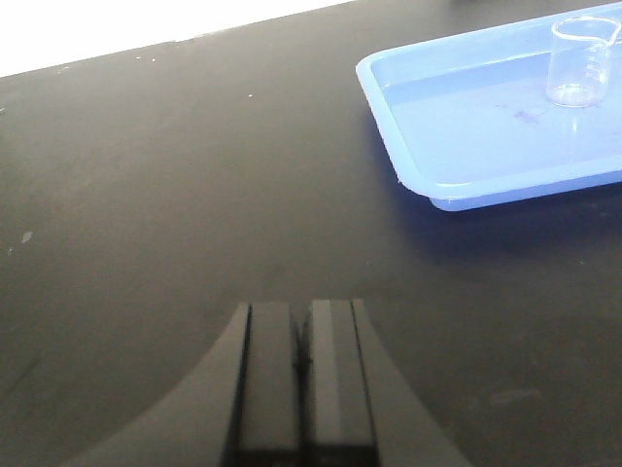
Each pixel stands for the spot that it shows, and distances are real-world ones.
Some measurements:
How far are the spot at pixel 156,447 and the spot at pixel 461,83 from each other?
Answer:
About 45.9 cm.
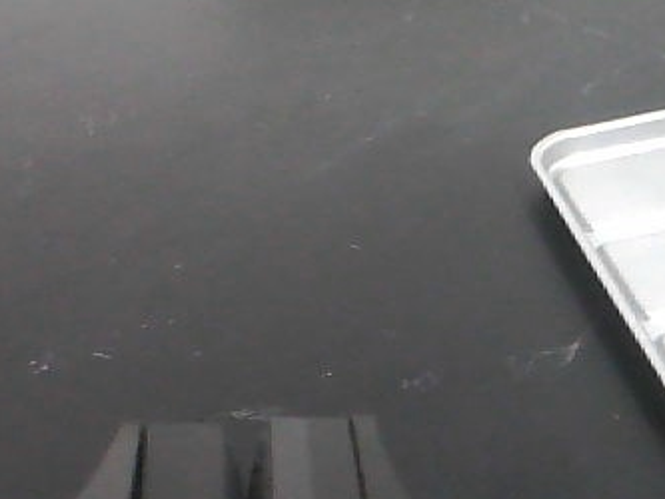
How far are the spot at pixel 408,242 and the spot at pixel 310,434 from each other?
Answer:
About 24.3 cm.
